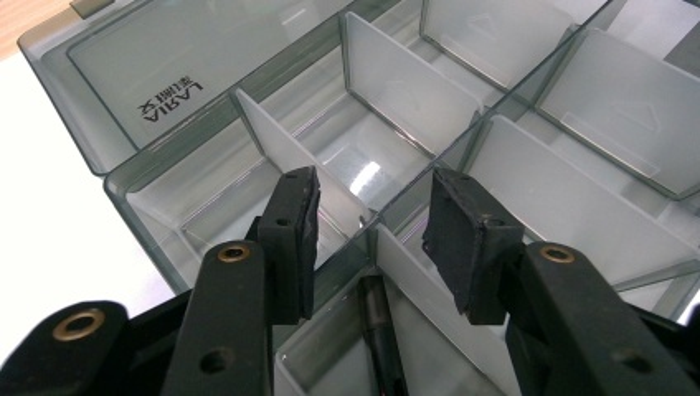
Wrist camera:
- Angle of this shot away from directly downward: 25 degrees
